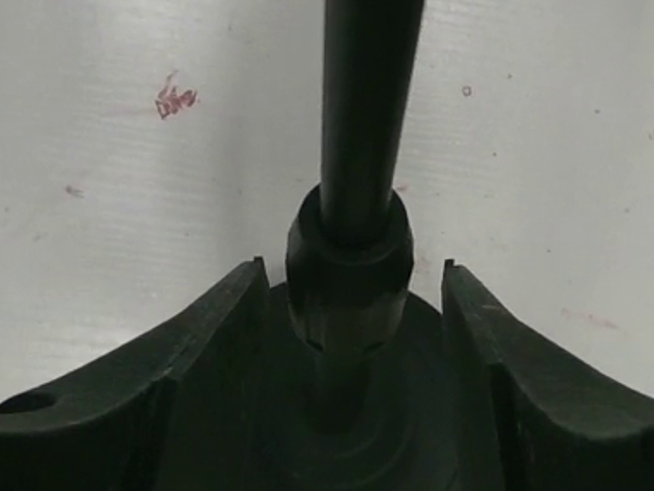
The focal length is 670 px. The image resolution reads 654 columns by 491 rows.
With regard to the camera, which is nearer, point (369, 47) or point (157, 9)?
point (369, 47)

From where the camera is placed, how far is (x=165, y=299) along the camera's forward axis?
266mm

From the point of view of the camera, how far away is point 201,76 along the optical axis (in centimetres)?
25.7

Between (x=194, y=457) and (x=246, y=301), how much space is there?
38 mm

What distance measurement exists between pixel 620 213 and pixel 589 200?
0.017 metres

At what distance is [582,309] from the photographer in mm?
297

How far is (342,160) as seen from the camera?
95 millimetres

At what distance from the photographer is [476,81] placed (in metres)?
0.276

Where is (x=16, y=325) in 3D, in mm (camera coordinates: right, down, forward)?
(-113, 29, 258)

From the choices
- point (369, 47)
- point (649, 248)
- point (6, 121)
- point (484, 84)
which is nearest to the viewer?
point (369, 47)

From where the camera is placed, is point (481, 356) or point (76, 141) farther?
point (76, 141)

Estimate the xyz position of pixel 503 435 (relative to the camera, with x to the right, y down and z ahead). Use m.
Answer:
(0.021, 0.023, 0.080)

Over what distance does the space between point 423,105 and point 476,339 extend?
18.7 cm

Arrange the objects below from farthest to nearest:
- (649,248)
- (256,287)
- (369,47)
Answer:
(649,248), (256,287), (369,47)

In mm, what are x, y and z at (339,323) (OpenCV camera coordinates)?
(3, 15, 131)

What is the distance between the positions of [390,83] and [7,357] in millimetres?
227

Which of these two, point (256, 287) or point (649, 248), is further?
point (649, 248)

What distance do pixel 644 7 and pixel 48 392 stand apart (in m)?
0.294

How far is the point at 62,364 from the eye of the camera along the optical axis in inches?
10.33

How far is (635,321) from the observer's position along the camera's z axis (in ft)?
0.992

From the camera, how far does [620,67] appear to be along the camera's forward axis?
28.7 centimetres

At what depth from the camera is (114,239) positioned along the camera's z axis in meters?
0.260

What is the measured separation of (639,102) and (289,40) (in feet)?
0.525
